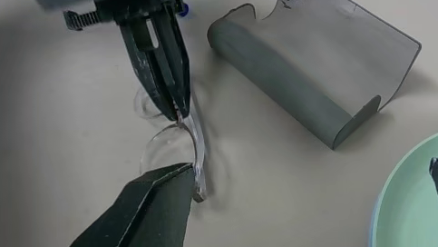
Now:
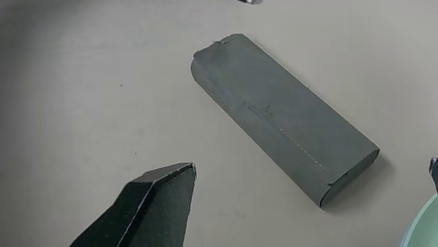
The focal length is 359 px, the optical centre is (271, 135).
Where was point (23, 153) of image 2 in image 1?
[13, 147]
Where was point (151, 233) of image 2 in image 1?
on the gripper
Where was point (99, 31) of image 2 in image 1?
hidden
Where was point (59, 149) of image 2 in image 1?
[50, 141]
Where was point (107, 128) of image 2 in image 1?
[98, 119]
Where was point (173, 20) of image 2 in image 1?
hidden
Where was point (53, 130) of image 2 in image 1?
[42, 122]
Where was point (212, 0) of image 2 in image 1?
out of view
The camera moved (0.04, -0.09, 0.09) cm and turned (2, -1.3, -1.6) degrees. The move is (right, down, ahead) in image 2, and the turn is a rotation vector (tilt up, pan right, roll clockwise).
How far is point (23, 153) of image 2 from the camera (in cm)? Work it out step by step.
In image 1: (13, 147)
Lens distortion: small
Corrected for the turn = (13, 147) rotated by (-2, 1.3, 1.6) degrees = (24, 152)
Shift in x = 24 - 23 = 1 px, too small to triangulate
Depth ~ 25.0 cm
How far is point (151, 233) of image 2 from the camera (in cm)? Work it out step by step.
In image 1: it moves with the camera, so can't triangulate
Depth ~ 7.3 cm
